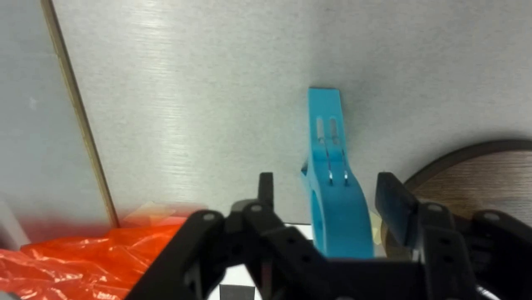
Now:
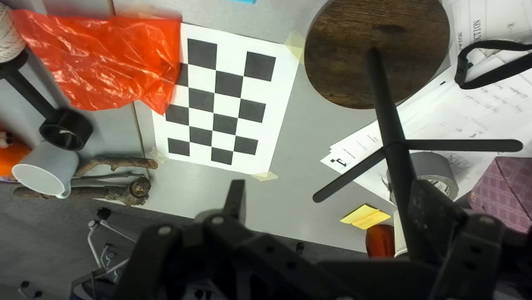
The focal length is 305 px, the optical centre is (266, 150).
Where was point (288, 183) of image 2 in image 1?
out of view
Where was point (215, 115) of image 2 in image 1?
out of view
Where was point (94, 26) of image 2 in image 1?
[90, 247]
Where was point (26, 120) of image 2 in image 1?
out of view
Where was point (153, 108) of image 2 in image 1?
out of view
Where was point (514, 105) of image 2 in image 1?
out of view
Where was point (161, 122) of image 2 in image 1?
out of view
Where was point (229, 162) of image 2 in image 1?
out of view
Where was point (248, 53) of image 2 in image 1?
hidden
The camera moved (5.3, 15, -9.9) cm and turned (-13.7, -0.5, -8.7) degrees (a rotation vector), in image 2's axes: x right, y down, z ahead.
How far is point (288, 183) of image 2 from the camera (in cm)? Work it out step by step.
Same point in image 1: out of view, so can't triangulate
Estimated depth ≈ 60.5 cm
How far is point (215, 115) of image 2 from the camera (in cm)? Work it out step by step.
Same point in image 1: out of view, so can't triangulate
Estimated depth ≈ 49.8 cm
